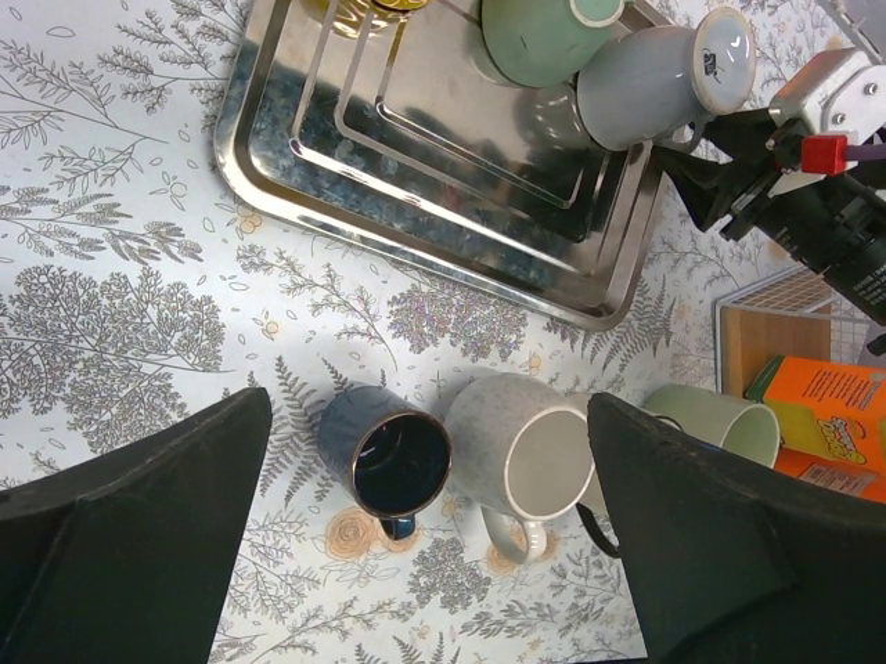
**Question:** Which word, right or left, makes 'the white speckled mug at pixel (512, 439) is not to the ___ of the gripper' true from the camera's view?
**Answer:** left

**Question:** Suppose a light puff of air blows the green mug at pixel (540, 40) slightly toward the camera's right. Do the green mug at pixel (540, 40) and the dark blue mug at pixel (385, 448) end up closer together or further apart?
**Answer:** further apart

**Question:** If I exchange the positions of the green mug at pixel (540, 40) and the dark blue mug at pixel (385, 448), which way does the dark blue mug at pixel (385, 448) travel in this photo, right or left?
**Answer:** right

